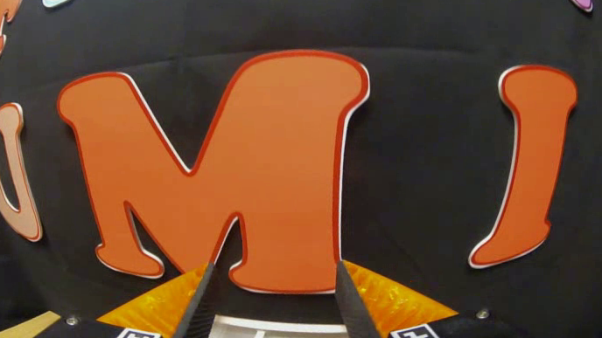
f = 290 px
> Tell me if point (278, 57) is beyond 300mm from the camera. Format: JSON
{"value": false}
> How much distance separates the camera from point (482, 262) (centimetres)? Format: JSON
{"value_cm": 28.8}
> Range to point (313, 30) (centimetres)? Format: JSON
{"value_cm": 22.3}
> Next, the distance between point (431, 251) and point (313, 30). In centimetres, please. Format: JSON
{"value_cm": 28.9}
